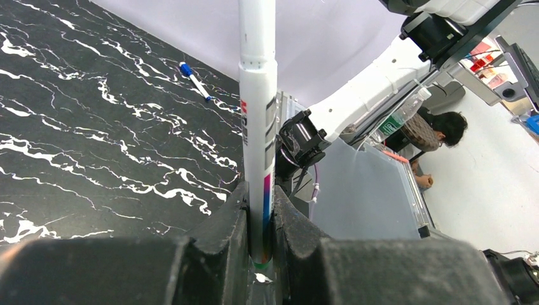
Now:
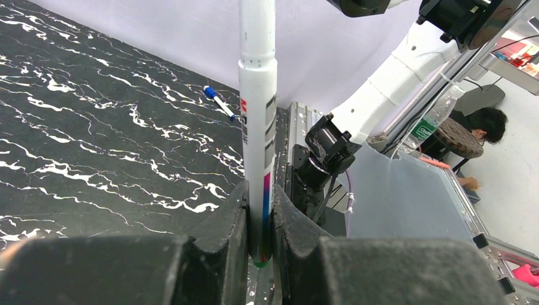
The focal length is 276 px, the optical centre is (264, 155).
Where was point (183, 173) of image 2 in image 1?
[154, 156]
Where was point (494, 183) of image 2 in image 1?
[443, 174]
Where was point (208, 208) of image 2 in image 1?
[178, 193]
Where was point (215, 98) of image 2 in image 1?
[190, 76]
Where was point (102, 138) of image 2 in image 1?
[67, 114]
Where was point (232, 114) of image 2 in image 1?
[207, 95]
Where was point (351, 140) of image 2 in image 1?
[326, 138]
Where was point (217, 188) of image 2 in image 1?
[188, 173]
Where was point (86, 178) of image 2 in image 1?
[49, 158]
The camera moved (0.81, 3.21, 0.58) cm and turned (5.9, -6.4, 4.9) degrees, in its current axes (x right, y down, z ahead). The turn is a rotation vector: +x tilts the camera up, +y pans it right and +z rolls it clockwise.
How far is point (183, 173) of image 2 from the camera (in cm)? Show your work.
In image 1: (154, 156)
Lens distortion: small
With the camera's turn undone = (154, 156) rotated by (-5.9, 6.4, -4.9) degrees = (189, 192)
Disparity in y = 192 − 173 = 19 px
Pixels from centre = 192 − 155 = 37 px
Depth = (focal length × move down − pixels from centre × move ahead) / disparity = (276 × 3.21 − 37 × 0.58) / 19 = (885.96 − 21.46) / 19 = 864.5 / 19 = 45.5 cm
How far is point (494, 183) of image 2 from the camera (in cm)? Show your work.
In image 1: (443, 174)
Lens distortion: small
With the camera's turn undone = (443, 174) rotated by (-5.9, 6.4, -4.9) degrees = (495, 187)
Disparity in y = 187 − 183 = 4 px, too small to triangulate
Depth ≈ 215.1 cm
